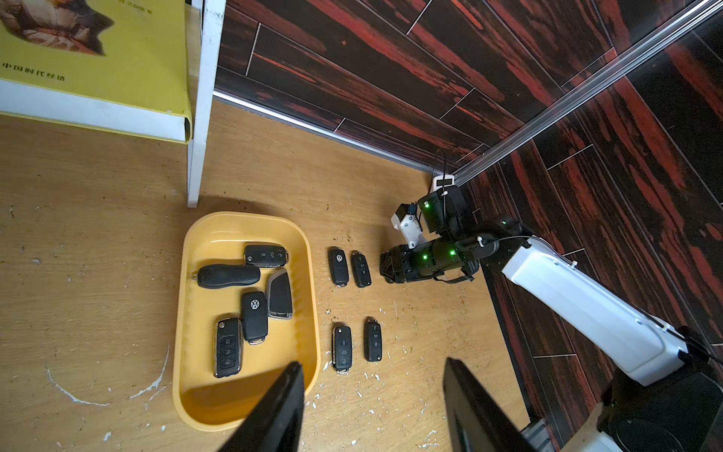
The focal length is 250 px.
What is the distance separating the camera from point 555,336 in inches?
26.43

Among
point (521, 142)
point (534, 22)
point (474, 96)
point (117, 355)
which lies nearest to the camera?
point (117, 355)

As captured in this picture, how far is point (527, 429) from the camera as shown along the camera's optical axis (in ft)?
2.118

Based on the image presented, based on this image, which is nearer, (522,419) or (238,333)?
(238,333)

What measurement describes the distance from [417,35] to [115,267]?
582 millimetres

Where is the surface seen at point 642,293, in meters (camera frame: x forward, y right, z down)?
(0.548, 0.592, 0.131)

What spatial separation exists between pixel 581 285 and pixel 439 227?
0.186 meters

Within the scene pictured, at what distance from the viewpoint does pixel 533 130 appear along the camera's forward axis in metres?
0.744

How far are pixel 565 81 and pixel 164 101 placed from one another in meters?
0.827

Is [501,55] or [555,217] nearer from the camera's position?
[501,55]

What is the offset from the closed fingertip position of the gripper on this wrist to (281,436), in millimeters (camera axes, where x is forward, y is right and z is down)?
(-25, -25, 4)

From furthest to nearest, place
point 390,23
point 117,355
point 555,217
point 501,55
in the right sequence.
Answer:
point 555,217 > point 501,55 > point 390,23 > point 117,355

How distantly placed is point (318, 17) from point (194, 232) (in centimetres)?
37.7

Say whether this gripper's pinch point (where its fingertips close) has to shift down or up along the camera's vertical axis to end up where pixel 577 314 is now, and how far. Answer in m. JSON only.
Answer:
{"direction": "down", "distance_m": 0.046}

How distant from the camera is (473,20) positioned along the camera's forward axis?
464 mm

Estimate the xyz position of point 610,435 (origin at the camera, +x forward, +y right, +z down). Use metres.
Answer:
(0.293, 0.279, 0.226)

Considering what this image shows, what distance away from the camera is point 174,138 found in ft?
0.817

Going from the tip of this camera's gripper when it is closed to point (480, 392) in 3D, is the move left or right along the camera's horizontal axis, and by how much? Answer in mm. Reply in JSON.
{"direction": "right", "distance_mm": 31}

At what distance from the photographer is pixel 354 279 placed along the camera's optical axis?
0.522 meters

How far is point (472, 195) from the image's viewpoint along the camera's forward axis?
893 millimetres

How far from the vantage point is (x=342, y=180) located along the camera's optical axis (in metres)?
0.613

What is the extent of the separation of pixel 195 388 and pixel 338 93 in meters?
0.547

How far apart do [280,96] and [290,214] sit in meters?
0.249

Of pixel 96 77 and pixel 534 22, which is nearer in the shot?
pixel 96 77

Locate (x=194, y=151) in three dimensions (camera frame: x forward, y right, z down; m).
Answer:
(0.289, -0.201, -0.082)

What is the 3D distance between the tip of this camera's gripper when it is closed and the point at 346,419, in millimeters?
397

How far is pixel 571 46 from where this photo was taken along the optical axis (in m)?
0.546
